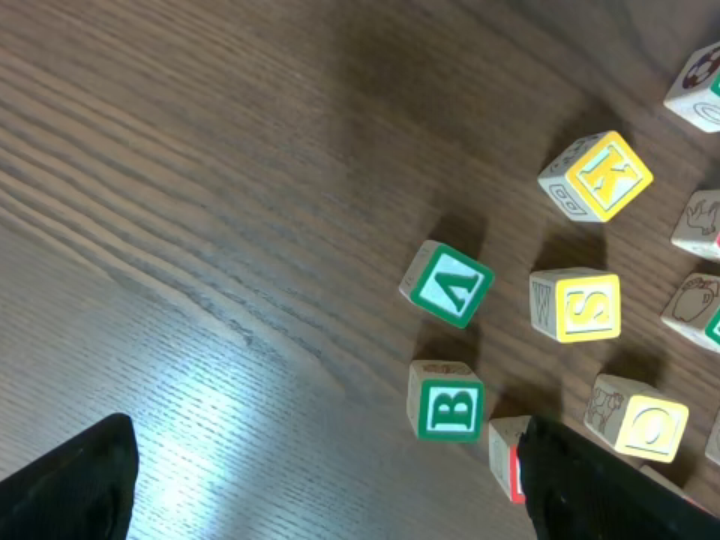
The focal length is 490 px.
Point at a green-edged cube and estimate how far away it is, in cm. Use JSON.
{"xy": [446, 284], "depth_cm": 22.3}
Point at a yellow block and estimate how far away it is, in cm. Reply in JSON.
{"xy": [656, 417], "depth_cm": 23.1}
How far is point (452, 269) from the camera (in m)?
0.22
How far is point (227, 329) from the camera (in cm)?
25.6
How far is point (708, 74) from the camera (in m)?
0.22
